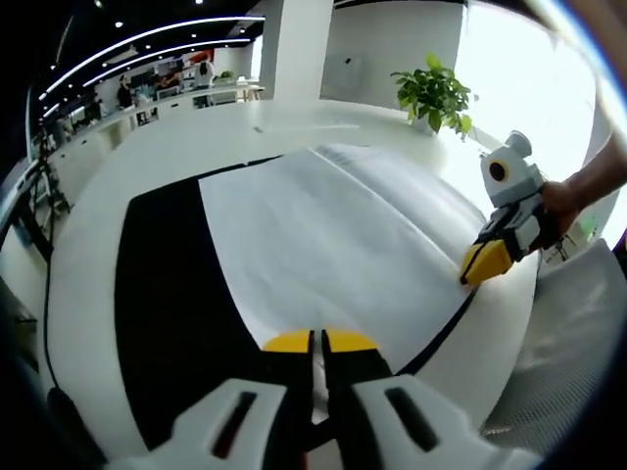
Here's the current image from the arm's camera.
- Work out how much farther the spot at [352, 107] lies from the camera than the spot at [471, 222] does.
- 26.5 inches
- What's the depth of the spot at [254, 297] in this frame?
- 5.4 inches
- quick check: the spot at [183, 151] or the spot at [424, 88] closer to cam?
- the spot at [183, 151]
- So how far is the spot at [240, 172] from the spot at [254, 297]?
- 7.4 inches
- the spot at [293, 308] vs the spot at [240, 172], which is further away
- the spot at [240, 172]
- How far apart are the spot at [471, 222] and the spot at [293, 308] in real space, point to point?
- 10.2 inches
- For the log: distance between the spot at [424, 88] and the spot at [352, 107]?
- 15.9 inches
